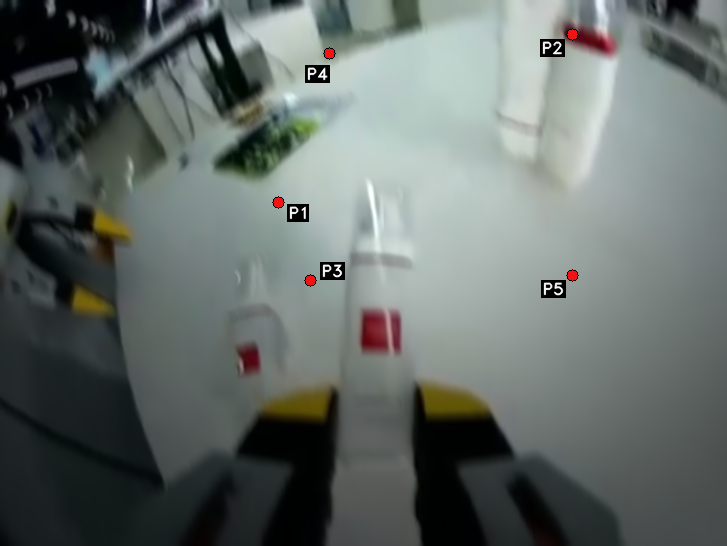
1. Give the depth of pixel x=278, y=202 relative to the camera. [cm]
approximately 25.6 centimeters
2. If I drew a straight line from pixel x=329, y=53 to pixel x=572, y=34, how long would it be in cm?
approximately 346.3 centimeters
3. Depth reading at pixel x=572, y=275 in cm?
approximately 16.3 centimeters
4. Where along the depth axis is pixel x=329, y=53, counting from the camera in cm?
approximately 270.5 centimeters
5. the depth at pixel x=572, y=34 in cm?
approximately 10.8 centimeters
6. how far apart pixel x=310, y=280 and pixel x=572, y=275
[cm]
approximately 17.3 centimeters
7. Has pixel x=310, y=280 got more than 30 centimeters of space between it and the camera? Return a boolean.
false
